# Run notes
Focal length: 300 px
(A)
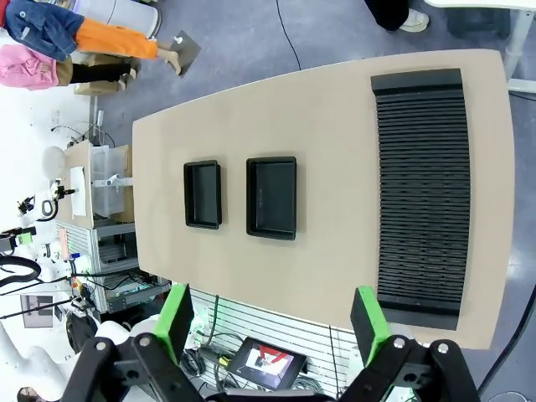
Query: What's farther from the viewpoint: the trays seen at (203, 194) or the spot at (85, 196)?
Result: the spot at (85, 196)
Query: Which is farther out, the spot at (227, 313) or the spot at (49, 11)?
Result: the spot at (49, 11)
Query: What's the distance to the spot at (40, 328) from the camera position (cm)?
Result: 232.7 centimetres
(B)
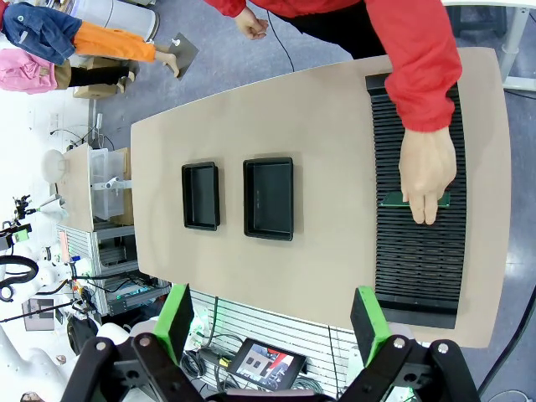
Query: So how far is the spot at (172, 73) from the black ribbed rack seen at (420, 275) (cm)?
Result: 236.4 centimetres
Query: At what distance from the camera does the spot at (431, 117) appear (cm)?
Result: 35.3 centimetres
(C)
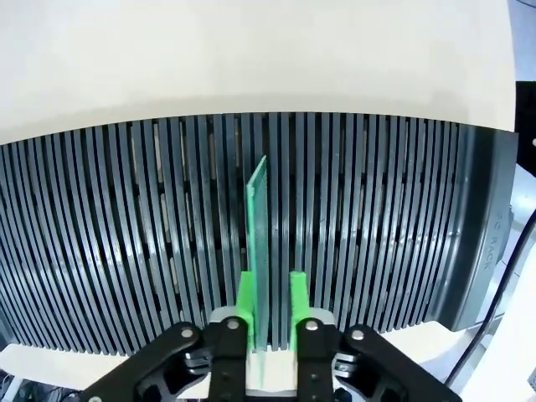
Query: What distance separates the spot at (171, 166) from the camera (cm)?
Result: 17.1 centimetres
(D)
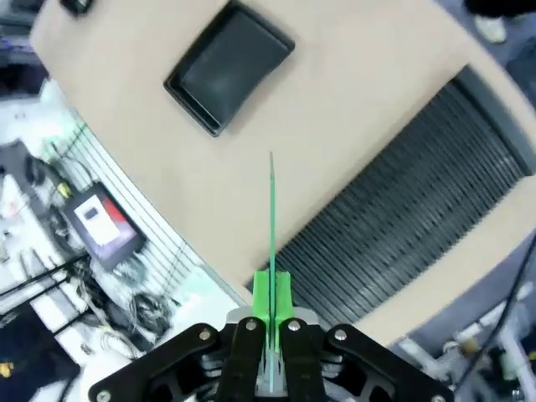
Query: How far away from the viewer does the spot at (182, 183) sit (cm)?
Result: 52.7 centimetres
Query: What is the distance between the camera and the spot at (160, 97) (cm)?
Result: 49.7 centimetres
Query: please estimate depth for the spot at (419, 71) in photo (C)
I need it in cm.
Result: 18.9 centimetres
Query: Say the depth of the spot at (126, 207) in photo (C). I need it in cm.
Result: 17.3 centimetres
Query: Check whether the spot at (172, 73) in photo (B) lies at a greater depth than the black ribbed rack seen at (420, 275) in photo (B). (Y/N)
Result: Y
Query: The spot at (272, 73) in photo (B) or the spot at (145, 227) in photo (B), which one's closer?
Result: the spot at (145, 227) in photo (B)
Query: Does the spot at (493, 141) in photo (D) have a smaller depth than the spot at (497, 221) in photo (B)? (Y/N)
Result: Y
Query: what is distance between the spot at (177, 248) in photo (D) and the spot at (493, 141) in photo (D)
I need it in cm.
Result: 71.2 centimetres
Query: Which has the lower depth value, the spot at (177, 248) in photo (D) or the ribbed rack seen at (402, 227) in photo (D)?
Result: the ribbed rack seen at (402, 227) in photo (D)
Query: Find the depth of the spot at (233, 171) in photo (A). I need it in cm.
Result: 79.3 centimetres
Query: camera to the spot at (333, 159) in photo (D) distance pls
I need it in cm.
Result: 43.2 centimetres
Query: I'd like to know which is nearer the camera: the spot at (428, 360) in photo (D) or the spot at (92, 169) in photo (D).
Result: the spot at (92, 169) in photo (D)
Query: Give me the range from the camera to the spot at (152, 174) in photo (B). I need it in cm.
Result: 101.7 centimetres
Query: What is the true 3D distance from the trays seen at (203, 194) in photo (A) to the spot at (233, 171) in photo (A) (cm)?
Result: 13.4 centimetres
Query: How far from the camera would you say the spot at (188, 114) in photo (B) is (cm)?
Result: 87.5 centimetres
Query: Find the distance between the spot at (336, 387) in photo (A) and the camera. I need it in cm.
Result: 81.1 centimetres
